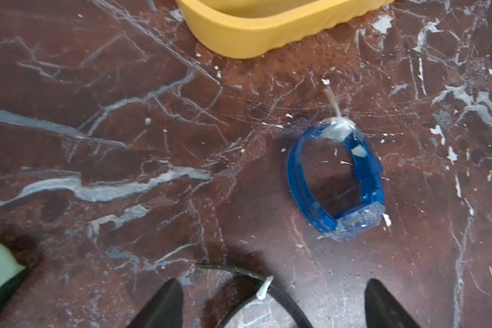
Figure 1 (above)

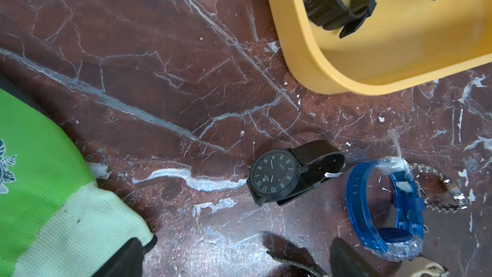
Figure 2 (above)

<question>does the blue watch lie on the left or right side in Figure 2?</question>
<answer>right</answer>
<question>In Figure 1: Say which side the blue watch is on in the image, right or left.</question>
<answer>right</answer>
